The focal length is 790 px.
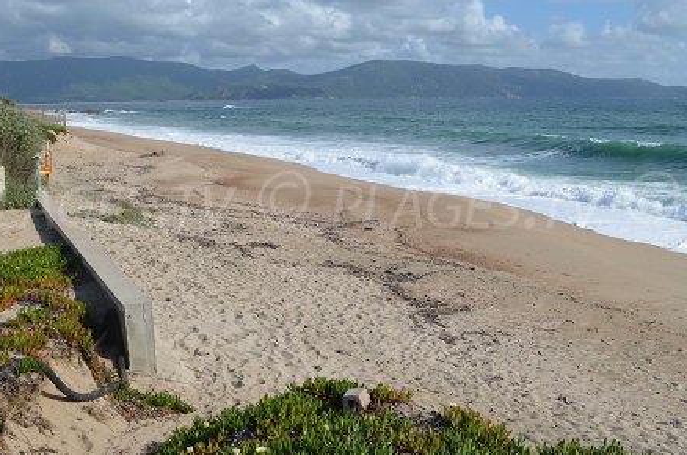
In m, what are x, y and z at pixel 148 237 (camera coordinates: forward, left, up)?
(11.29, 2.82, -0.15)

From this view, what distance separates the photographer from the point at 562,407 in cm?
607

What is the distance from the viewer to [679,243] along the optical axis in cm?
1372

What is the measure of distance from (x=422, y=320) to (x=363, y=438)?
4.21 m

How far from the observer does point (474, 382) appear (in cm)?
660

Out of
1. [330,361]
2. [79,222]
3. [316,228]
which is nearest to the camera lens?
[330,361]

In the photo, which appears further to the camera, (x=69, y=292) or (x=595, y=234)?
(x=595, y=234)

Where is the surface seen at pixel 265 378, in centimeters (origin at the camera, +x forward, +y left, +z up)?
(632, 63, -122)

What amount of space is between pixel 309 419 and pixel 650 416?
288 cm

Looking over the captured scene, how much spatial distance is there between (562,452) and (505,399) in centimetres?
204

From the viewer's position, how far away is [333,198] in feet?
61.2

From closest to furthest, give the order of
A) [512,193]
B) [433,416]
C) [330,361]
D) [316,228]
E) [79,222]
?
[433,416]
[330,361]
[79,222]
[316,228]
[512,193]

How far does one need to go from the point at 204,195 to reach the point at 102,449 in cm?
1378

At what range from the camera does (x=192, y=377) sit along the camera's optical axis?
20.4ft

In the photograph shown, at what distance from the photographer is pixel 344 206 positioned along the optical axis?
57.1 ft

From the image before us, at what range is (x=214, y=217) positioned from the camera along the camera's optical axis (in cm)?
1465

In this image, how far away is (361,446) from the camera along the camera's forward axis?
13.5ft

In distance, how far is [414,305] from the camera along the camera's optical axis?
9149 millimetres

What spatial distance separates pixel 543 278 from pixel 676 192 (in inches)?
435

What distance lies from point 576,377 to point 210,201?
11.7 m

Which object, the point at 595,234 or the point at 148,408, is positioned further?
the point at 595,234

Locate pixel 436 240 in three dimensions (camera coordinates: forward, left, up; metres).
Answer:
(13.45, -1.59, -0.23)

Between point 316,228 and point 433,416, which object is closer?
point 433,416
